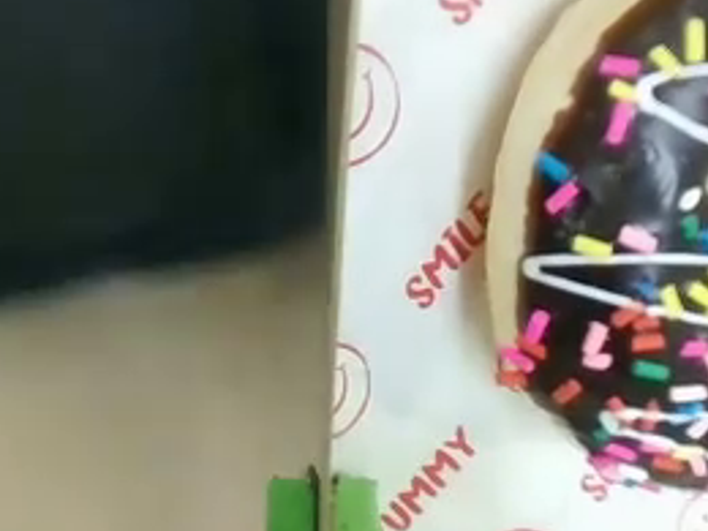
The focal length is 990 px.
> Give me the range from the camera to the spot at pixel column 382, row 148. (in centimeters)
13.3 centimeters.
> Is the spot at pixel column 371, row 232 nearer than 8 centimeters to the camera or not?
No.
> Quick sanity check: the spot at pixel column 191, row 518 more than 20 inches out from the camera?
No.
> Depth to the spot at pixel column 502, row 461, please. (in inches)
5.9 inches.
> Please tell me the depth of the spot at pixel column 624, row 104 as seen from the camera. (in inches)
4.5 inches.
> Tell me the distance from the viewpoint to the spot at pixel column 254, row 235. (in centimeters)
25.5 centimeters.
